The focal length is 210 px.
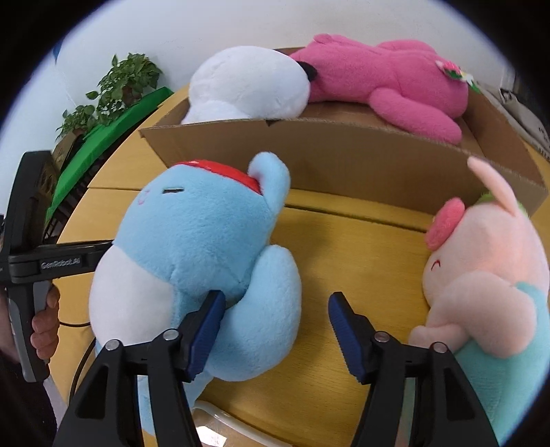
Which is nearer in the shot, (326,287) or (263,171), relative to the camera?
(263,171)

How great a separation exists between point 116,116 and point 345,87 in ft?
4.042

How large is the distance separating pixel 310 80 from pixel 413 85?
146 mm

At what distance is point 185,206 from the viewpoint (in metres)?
0.099

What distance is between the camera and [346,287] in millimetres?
151

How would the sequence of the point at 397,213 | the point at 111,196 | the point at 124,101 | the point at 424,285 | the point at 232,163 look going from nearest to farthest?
the point at 424,285
the point at 397,213
the point at 232,163
the point at 111,196
the point at 124,101

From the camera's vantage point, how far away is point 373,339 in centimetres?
7.1

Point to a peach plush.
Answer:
[488,274]

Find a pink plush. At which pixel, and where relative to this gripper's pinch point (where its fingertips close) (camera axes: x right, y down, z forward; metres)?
(388, 72), offset (0.153, -0.263, 0.062)

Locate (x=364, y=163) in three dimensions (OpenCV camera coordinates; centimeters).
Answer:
(6.7, -5.6, 14.4)

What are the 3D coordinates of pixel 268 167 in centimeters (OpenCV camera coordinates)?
(-0.5, -4.3, 12.4)

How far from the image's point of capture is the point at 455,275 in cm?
8.2

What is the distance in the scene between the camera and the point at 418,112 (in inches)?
7.38

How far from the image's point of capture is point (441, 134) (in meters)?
0.177

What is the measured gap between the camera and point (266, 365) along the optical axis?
0.089m

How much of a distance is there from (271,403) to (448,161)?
0.214m

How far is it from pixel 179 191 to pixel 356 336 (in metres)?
0.110

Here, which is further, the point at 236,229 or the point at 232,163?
the point at 232,163

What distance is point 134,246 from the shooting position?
0.302 feet
